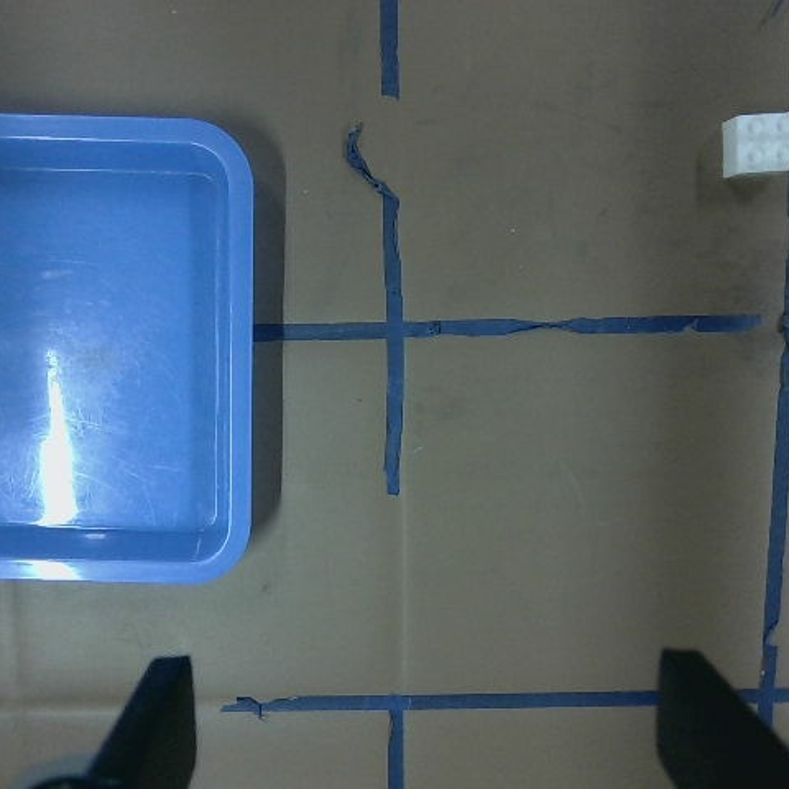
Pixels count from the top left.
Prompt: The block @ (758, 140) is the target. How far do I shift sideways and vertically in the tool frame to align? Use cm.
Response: It's 20.8 centimeters right and 17.5 centimeters up in the gripper's frame.

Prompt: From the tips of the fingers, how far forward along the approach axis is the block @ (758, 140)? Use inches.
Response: Still 11.1 inches.

